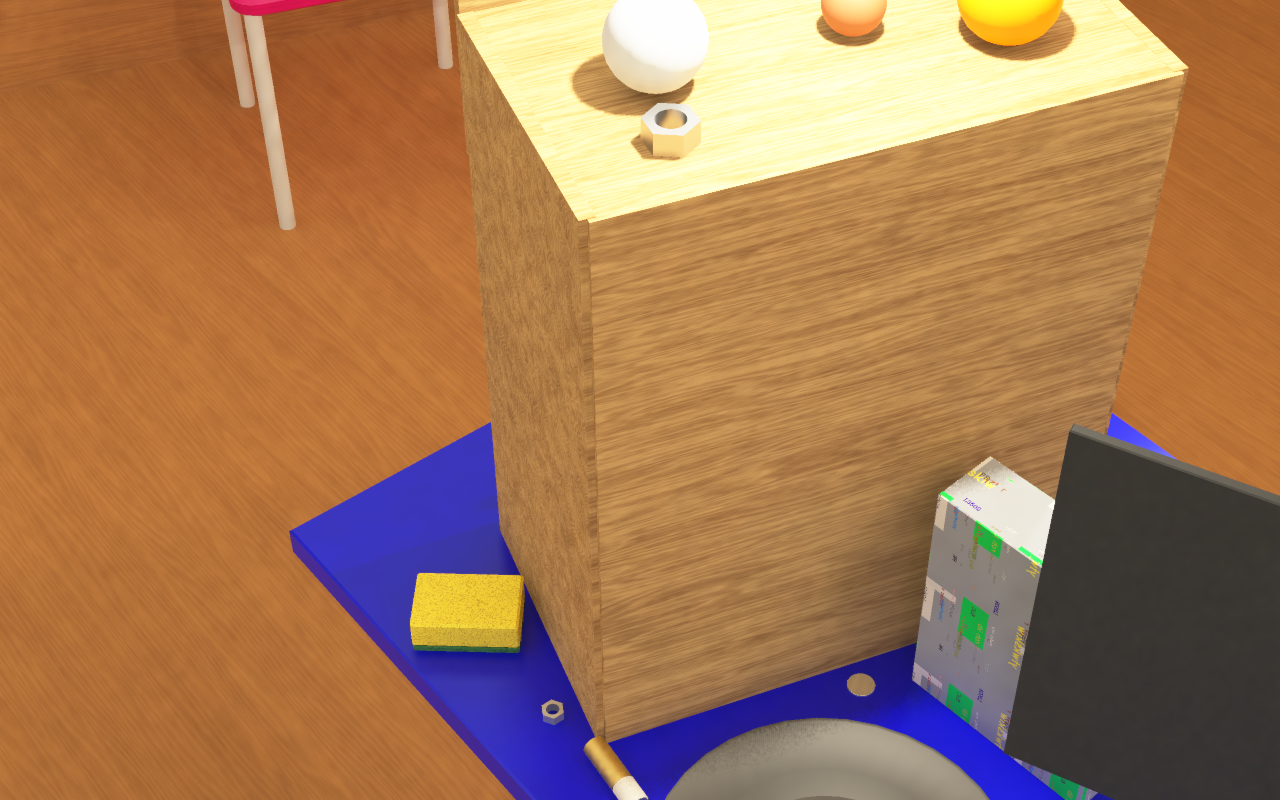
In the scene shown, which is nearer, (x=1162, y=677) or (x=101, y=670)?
(x=1162, y=677)

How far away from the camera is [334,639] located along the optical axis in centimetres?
274.9

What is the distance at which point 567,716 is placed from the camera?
1.524 meters

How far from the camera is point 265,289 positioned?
3287mm

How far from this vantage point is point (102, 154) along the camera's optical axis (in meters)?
3.558

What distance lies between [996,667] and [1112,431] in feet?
1.226

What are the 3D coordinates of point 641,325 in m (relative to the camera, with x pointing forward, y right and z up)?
(1.223, 0.001, 0.046)

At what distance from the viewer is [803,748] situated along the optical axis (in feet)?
4.857

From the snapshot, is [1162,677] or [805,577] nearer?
[1162,677]

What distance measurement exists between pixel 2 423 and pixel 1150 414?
178.4 cm

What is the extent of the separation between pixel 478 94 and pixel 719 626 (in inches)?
17.07

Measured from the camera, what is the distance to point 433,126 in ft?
11.852

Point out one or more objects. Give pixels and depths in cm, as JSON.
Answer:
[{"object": "ball", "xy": [655, 43], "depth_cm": 119.6}, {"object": "battery", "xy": [613, 770], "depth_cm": 146.6}]

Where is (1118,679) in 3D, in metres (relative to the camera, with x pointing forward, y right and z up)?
(1.284, 0.312, -0.182)

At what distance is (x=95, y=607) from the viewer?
279.3 centimetres

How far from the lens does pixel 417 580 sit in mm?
1583

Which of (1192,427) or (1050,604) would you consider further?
(1192,427)

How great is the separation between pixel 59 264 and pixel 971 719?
225.8 centimetres
